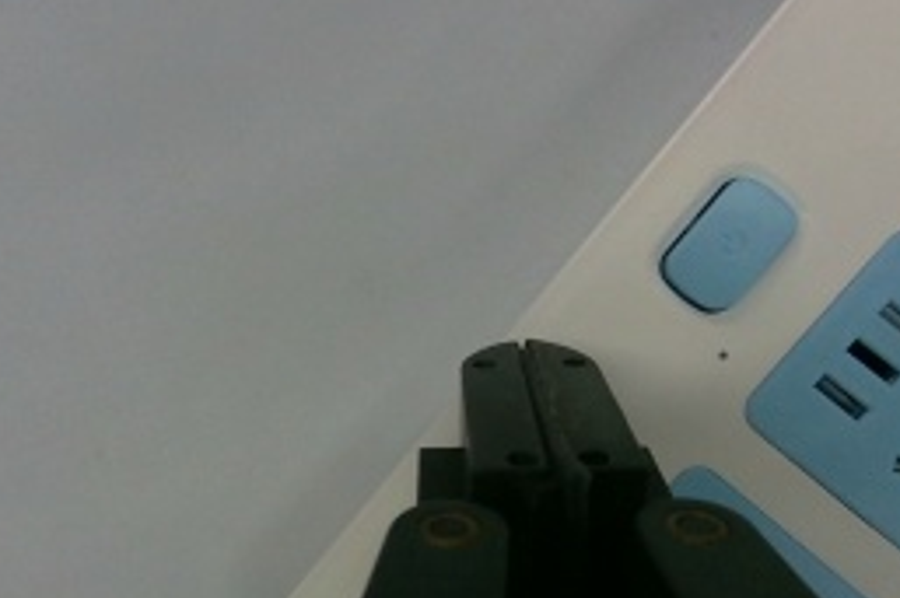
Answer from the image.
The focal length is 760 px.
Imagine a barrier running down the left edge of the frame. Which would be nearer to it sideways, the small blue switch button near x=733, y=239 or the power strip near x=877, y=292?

The small blue switch button

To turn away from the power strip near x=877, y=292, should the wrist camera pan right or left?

Left

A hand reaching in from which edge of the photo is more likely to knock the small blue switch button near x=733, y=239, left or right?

Right

